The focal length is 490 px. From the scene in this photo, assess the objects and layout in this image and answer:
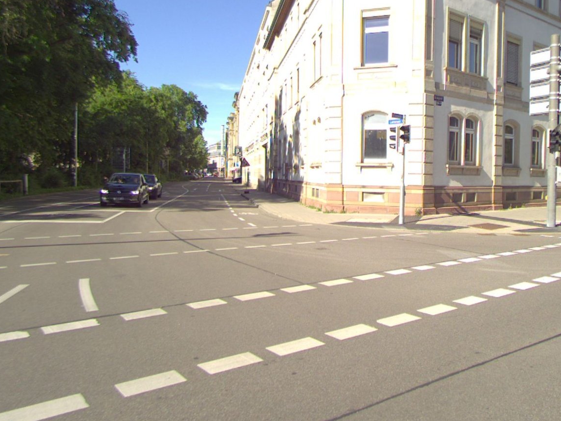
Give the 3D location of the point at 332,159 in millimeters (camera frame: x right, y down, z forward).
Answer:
(2076, -1941, 19071)

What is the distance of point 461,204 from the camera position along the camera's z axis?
18.8 meters

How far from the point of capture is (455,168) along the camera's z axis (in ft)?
61.1

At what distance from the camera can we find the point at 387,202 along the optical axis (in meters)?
18.2

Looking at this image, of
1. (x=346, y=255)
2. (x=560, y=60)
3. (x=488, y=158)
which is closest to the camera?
(x=346, y=255)

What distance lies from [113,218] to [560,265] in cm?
1284

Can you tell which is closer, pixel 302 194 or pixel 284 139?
pixel 302 194

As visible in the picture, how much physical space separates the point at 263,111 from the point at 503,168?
30.9 meters

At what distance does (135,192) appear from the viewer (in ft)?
70.0

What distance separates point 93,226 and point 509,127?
17839 millimetres

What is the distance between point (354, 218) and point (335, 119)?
4250mm

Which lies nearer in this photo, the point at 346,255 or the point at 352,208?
the point at 346,255

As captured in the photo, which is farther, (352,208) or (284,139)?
(284,139)

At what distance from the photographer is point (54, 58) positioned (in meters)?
26.0

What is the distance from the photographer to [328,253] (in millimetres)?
9575

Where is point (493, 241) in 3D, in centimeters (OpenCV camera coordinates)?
(518, 74, 1143)

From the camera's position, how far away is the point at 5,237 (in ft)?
37.2

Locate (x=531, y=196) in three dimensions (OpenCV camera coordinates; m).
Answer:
(11.96, -0.60, 22.11)

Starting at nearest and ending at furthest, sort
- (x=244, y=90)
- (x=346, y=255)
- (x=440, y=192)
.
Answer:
(x=346, y=255) < (x=440, y=192) < (x=244, y=90)

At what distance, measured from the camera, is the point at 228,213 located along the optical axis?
19.5 metres

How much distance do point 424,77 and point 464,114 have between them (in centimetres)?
278

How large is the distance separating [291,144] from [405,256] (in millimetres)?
22583

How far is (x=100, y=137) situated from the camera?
45358 millimetres
